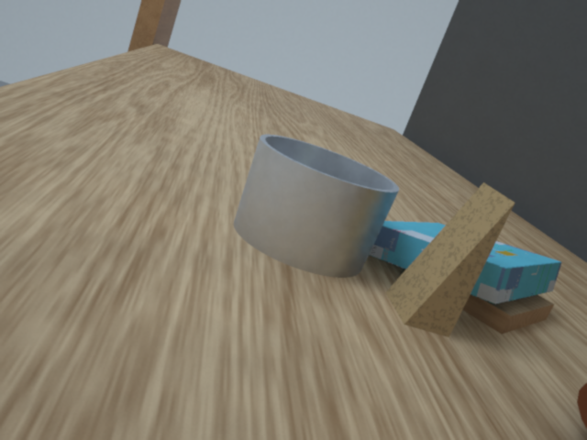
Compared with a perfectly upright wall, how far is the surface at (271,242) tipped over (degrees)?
2
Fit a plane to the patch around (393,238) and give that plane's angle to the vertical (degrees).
0
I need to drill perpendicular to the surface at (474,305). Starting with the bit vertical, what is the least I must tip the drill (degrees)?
90
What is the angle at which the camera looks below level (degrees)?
16
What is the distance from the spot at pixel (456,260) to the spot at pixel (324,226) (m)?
0.09
